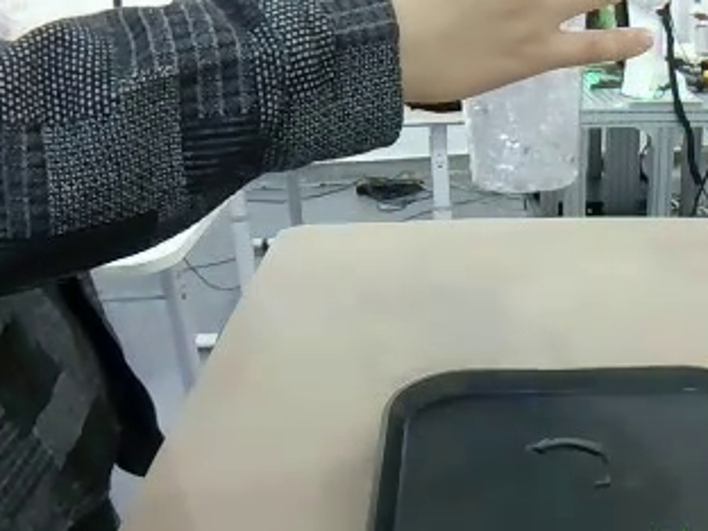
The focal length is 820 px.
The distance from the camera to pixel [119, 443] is 572 mm.
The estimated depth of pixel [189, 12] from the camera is 294 mm.
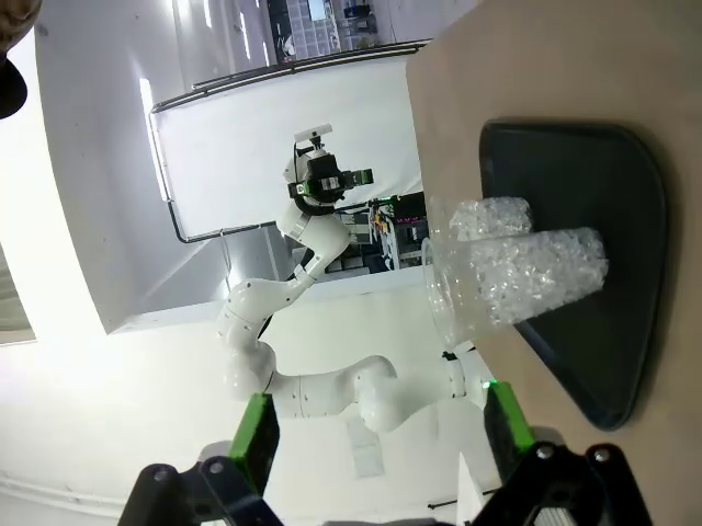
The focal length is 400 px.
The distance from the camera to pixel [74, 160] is 1980 mm.
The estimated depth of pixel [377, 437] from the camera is 2300 mm.
